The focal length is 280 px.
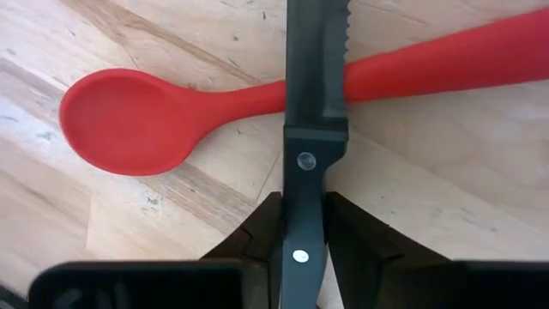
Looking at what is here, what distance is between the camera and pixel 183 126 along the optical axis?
9.7cm

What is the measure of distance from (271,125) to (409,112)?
0.044m

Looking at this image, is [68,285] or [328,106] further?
[328,106]

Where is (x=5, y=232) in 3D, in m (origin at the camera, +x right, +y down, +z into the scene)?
(-0.147, 0.042, 0.149)

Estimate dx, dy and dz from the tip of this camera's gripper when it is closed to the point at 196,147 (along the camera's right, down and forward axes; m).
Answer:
(-0.042, -0.022, 0.001)

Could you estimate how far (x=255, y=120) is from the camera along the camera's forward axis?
9.8 centimetres

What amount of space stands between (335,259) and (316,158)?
0.033 m

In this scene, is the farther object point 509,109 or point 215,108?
point 215,108

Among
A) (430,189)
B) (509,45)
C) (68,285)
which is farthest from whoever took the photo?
(430,189)

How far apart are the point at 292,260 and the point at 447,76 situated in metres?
0.071

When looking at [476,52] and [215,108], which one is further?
[215,108]

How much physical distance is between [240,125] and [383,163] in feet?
0.168

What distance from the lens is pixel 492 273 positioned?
3.4cm

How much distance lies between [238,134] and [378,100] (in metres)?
0.052

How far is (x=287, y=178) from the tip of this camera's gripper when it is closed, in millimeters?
26

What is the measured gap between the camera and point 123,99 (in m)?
0.097

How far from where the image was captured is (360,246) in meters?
0.068

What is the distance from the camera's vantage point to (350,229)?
0.246 feet

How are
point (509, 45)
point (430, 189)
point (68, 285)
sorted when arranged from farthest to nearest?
point (430, 189) → point (509, 45) → point (68, 285)

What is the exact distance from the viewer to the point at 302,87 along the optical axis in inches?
3.10

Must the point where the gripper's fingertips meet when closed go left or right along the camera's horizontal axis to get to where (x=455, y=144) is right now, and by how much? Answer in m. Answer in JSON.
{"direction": "right", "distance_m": 0.041}

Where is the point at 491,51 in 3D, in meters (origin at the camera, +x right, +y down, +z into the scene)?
(0.049, -0.024, 0.062)

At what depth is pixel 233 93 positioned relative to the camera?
0.094 meters

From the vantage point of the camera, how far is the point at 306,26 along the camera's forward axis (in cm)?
7.5

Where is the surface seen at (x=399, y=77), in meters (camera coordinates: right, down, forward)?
(0.032, -0.020, 0.071)

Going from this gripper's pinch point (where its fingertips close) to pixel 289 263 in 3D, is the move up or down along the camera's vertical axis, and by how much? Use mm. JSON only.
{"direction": "down", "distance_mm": 18}

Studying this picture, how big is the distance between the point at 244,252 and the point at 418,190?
0.058m
